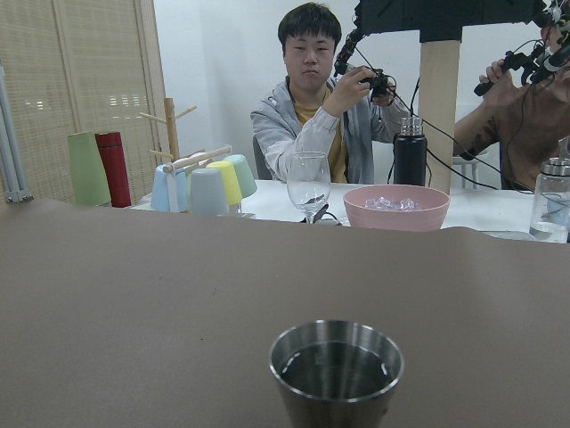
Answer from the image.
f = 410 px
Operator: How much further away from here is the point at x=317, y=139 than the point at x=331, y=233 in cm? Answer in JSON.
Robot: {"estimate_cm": 62.5}
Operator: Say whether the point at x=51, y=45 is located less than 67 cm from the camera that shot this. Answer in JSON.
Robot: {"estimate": false}
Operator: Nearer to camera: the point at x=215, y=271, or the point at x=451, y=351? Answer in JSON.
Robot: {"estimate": "point at x=451, y=351"}
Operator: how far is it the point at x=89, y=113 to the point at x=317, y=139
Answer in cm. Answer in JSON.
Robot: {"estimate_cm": 97.2}
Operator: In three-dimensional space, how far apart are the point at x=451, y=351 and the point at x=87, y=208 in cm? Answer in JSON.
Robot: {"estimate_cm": 68.7}
